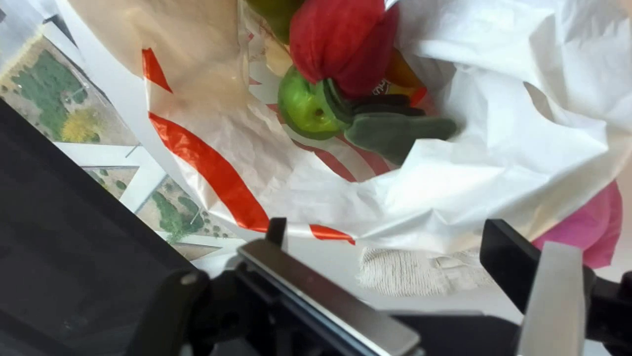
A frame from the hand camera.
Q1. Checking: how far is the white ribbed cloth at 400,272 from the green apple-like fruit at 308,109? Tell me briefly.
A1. About 0.321 m apart.

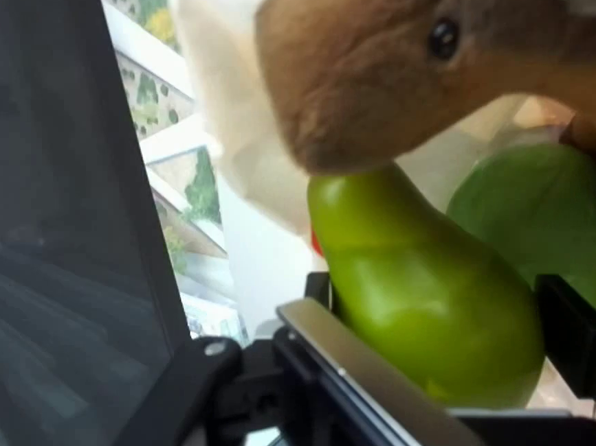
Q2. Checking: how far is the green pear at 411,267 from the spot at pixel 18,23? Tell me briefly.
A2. About 0.897 m apart.

